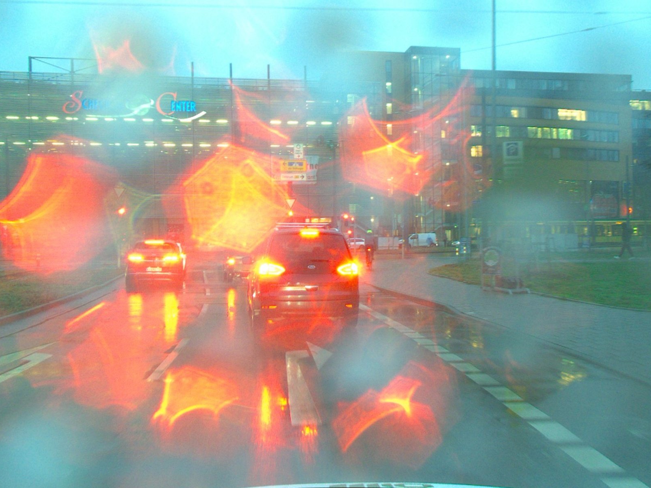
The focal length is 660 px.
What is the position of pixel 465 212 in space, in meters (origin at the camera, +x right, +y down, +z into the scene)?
(3.69, -0.78, 17.25)

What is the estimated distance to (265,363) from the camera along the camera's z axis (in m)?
10.4

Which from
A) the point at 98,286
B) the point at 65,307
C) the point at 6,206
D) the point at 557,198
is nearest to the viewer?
the point at 65,307

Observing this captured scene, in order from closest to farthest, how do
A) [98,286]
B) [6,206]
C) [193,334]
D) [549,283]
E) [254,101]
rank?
[193,334], [549,283], [98,286], [254,101], [6,206]

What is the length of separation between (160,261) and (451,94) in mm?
11307

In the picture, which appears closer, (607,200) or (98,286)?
(607,200)

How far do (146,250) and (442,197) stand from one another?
10.6 m

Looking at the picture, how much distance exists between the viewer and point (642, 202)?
52.4 ft

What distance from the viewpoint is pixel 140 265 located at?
2238 centimetres

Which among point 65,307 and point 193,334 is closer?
point 193,334

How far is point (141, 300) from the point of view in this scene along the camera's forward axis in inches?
877

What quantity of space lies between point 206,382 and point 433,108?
11.7 meters

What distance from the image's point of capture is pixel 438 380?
24.3 feet

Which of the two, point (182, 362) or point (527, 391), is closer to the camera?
point (182, 362)

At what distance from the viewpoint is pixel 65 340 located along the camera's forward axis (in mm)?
10600

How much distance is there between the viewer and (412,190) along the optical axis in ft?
57.1

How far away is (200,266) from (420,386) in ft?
54.1

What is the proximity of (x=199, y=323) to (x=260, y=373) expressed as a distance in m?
1.21

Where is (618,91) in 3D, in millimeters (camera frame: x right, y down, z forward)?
(7207, -3571, 15926)

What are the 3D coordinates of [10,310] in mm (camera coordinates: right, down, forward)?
(-6643, 1334, 14104)

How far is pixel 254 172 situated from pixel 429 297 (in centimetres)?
2473

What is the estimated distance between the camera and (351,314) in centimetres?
1060

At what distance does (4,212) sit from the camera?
63882mm
